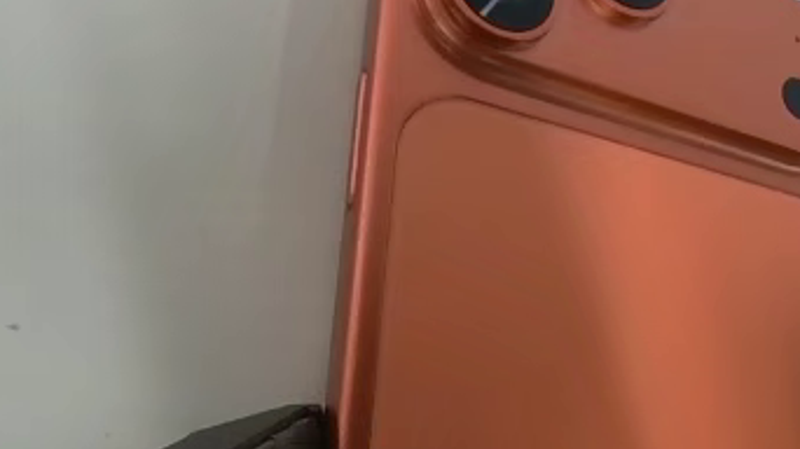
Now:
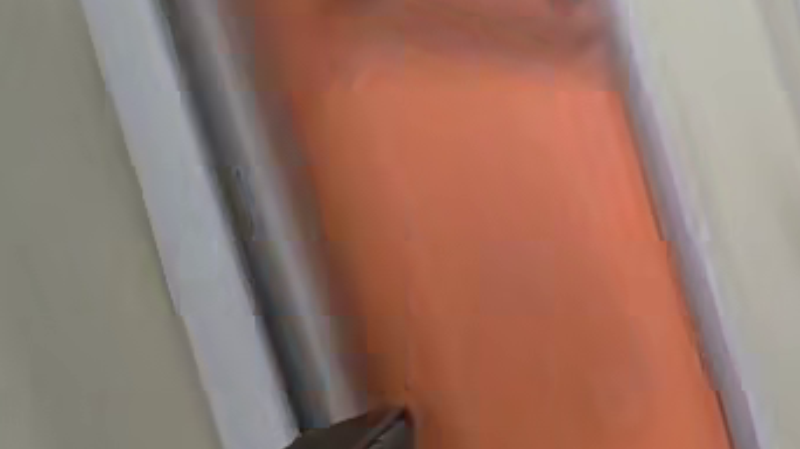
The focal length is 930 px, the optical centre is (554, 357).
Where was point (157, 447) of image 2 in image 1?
out of view
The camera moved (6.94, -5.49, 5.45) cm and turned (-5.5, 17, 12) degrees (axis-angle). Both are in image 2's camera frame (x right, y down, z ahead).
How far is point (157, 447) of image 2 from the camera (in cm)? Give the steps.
In image 1: out of view, so can't triangulate
Depth by eye ~ 12.2 cm
